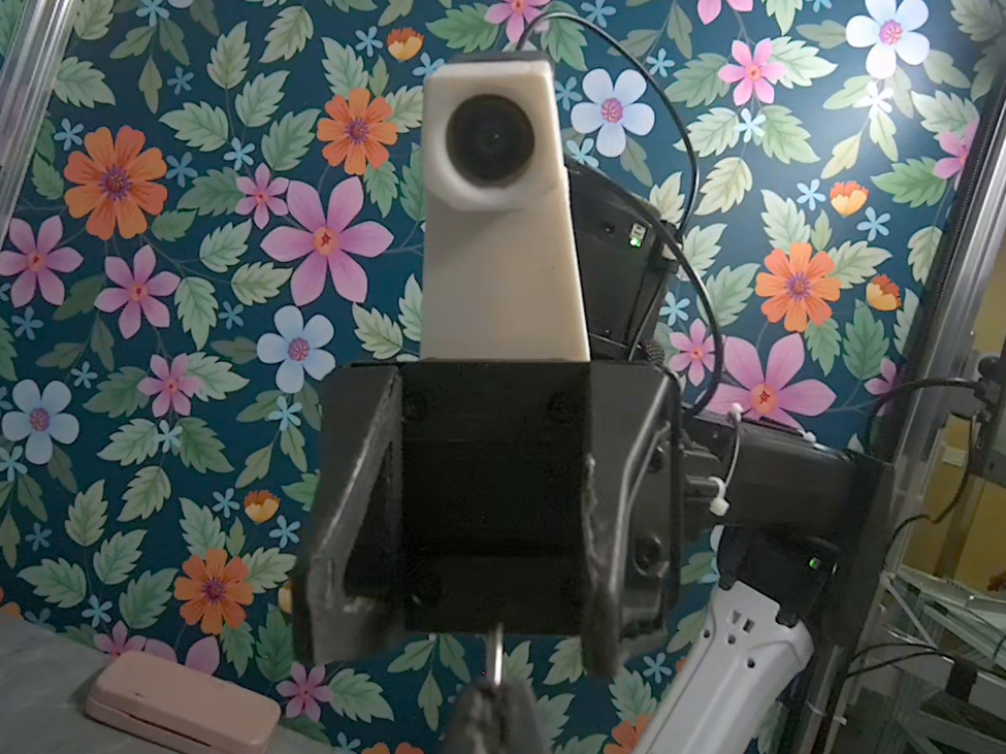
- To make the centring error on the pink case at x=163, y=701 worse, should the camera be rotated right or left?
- Right
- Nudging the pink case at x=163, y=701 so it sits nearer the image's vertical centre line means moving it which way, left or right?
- Right
